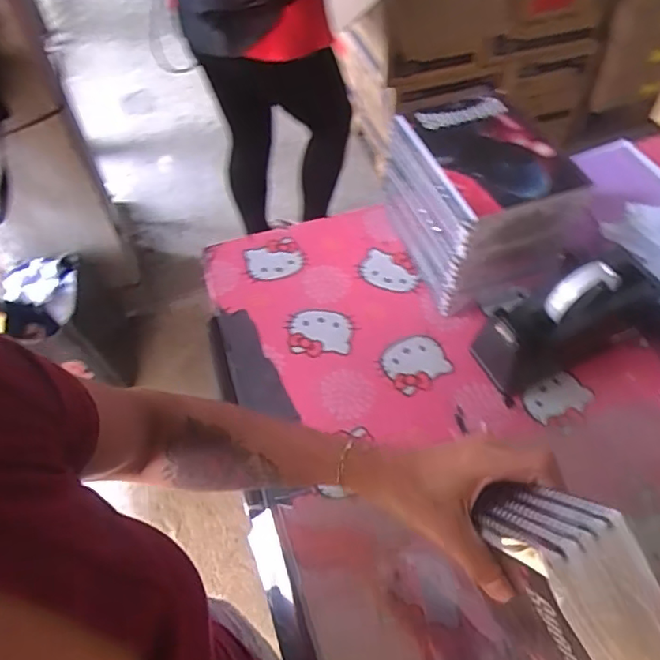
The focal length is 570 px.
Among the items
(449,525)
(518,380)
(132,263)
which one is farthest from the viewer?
(132,263)

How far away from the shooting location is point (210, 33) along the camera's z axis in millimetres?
1222

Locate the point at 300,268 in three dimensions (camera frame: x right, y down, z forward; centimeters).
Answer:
(-4.2, -8.8, 80.9)

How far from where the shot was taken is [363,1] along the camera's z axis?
5.685 feet

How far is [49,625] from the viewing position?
0.757 ft

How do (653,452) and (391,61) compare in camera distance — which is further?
(391,61)

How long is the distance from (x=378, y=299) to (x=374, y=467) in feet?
1.207

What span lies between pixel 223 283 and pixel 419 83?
147.9cm

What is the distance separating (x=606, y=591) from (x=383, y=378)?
1.303ft

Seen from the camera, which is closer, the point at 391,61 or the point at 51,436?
the point at 51,436

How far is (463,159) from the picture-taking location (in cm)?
66.0

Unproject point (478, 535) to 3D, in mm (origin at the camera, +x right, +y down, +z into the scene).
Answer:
(103, 143, 397)

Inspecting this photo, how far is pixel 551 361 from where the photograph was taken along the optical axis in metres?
0.670

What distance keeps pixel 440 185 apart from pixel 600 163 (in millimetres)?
443

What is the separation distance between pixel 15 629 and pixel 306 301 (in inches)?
22.70

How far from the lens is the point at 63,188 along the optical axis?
1504mm

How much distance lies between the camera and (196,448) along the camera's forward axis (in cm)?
46.3

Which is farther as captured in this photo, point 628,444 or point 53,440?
point 628,444

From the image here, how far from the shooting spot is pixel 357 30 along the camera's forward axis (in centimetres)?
184.1

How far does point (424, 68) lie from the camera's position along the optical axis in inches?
76.52

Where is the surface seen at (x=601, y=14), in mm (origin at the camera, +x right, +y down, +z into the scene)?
(1036, -1205, 2183)

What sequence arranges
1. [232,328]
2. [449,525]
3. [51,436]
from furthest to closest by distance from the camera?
[232,328]
[449,525]
[51,436]

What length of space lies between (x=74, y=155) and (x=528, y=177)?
4.001 feet
